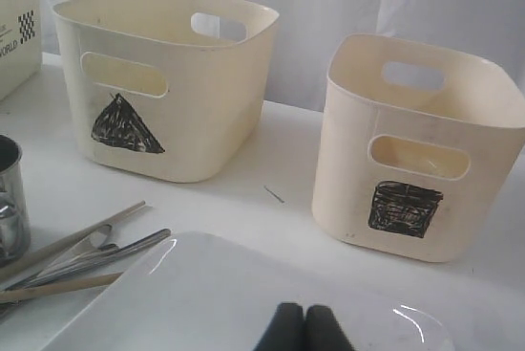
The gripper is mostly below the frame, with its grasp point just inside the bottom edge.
Prompt: Could you tell me how far to the left or right the plate at 144,336 is from the fingers?
A) left: 11 cm B) right: 11 cm
Response: A

Prompt: With 9 cm more along my pointing direction, would I still be short of the plate at 144,336?
A) Yes B) No
Response: A

